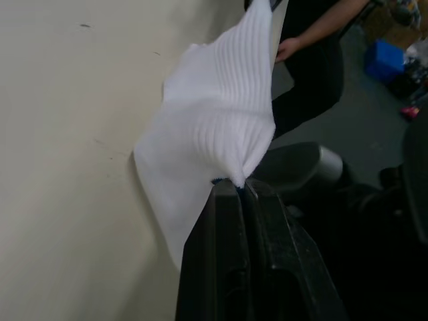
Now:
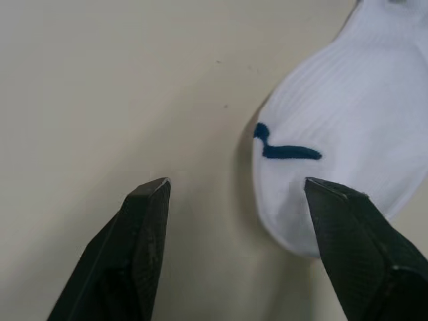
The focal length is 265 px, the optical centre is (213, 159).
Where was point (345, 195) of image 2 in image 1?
on the gripper
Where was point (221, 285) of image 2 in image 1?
out of view
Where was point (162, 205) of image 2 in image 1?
on the gripper
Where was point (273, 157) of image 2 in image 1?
moved
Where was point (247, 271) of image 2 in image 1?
out of view
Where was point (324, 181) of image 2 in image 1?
on the gripper
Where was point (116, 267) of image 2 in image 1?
on the gripper
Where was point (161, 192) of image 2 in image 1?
on the gripper
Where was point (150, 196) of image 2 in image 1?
on the gripper
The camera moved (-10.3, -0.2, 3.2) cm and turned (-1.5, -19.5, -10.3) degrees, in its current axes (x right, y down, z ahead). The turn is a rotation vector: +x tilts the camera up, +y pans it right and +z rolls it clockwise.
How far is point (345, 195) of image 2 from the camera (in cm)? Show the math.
Same point in image 1: it moves with the camera, so can't triangulate
Depth ≈ 7.3 cm
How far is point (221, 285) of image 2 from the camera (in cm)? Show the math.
Same point in image 1: out of view, so can't triangulate
Depth ≈ 9.8 cm
